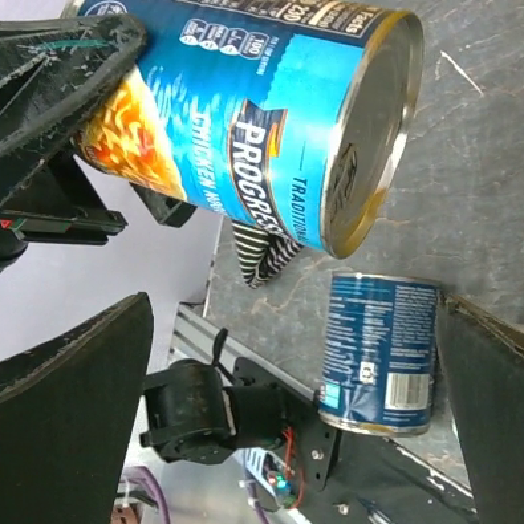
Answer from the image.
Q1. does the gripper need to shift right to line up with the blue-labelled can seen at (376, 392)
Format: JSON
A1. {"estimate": true}

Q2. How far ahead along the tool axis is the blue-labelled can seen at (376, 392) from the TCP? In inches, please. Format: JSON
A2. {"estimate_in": 2.7}

